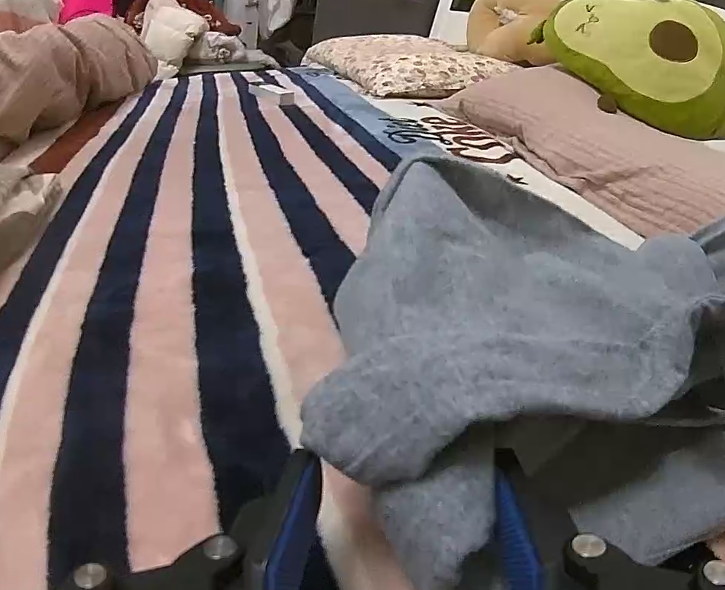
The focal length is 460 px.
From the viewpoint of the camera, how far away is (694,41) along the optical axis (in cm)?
49.3

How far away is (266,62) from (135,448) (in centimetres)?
197.2

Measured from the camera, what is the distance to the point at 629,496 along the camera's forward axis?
0.14m

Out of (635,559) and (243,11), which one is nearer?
(635,559)

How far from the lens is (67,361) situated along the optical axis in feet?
0.64

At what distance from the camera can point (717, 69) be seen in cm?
48.3

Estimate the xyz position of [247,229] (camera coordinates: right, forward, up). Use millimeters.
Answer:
(-86, 330, 49)

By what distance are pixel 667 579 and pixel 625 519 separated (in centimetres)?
8.9

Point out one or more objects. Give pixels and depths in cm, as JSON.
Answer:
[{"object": "grey-blue pants", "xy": [525, 317], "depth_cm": 14.3}, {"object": "avocado plush", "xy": [652, 58], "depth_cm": 53.5}]

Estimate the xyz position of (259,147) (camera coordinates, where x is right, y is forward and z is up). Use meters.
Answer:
(-0.127, 0.525, 0.180)

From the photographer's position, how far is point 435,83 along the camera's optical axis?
0.84m

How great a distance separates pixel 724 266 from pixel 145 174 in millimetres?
533

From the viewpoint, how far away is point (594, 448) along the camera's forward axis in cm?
15.9

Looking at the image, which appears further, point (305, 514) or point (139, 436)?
point (139, 436)

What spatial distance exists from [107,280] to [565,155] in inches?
19.47

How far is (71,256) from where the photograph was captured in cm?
28.6

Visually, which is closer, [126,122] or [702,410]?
[702,410]

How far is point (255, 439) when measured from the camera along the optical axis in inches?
6.71
